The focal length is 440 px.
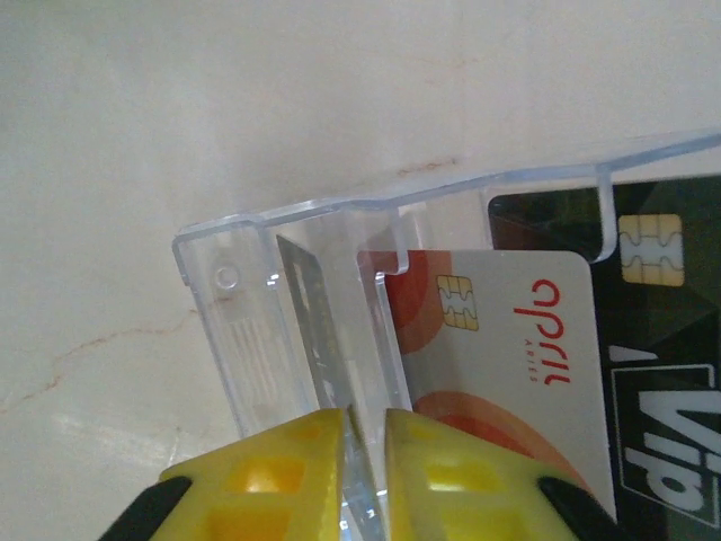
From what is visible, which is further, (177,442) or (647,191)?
(177,442)

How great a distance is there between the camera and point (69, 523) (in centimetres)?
15.8

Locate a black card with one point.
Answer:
(665, 338)

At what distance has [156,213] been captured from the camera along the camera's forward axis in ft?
0.46

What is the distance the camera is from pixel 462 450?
0.07 metres

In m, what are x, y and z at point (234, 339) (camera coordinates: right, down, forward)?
(-0.043, 0.024, 0.154)

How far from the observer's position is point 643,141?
0.16m

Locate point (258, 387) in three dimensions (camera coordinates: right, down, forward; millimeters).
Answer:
(-36, 42, 158)

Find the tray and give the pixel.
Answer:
[225, 326]

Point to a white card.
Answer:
(497, 338)

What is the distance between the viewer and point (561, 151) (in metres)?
0.16

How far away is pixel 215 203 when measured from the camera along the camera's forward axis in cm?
14.4

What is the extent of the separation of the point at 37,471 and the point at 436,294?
0.509 ft

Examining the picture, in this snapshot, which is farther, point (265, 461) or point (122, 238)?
point (122, 238)

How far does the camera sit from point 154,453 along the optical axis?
158 mm

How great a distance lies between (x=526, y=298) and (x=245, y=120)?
10.5 centimetres

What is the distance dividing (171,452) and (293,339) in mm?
60

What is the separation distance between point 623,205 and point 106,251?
142 millimetres

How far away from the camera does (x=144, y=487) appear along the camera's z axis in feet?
0.52
